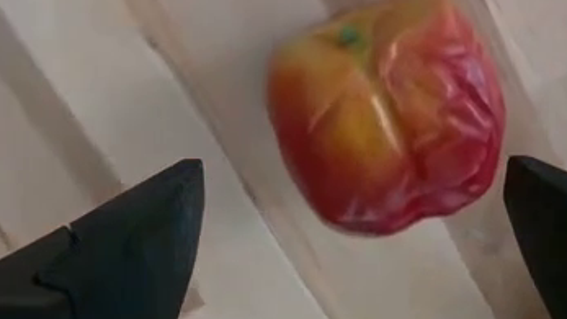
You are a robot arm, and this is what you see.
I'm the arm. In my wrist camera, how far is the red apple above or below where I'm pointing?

0.009 m up

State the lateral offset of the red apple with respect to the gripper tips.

0.005 m to the right

